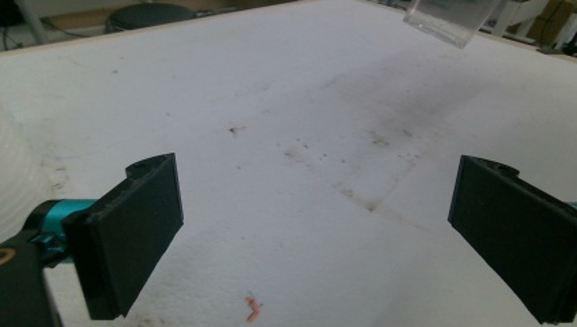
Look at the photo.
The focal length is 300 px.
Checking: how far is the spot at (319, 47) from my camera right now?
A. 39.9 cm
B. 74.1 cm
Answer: A
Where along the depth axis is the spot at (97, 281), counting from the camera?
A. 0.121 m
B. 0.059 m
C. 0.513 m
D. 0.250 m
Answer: B
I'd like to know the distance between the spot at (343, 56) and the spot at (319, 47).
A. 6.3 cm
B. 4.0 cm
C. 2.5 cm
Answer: B
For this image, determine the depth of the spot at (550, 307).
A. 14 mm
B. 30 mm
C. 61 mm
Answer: C
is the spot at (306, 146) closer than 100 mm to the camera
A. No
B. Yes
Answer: A
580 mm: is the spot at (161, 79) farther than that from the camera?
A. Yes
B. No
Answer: B
